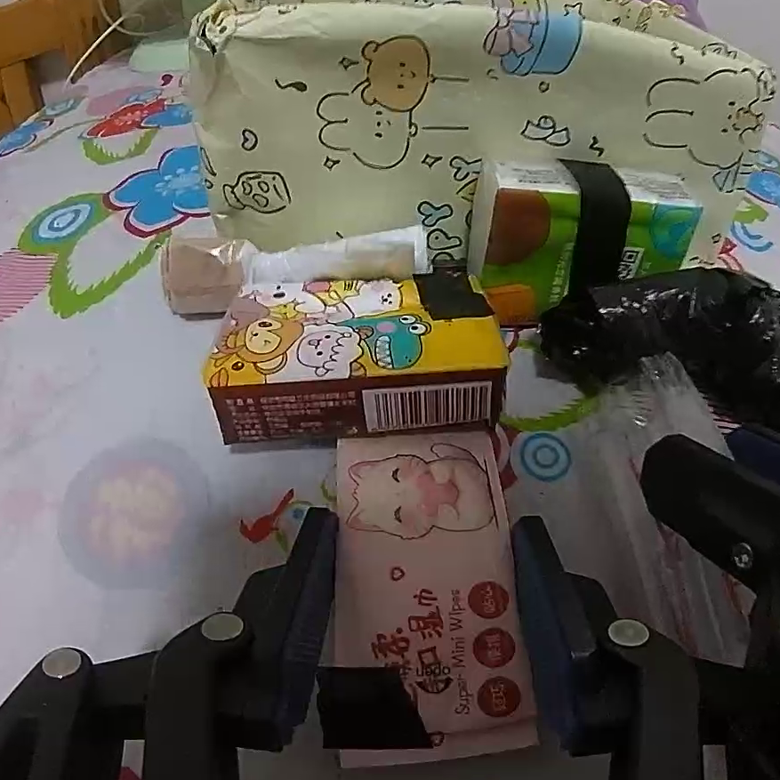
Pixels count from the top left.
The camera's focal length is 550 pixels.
the brown barcode box at x=317, y=359 measured length	75 millimetres.
the brown barcode box at x=317, y=359 z distance from camera	131 millimetres.
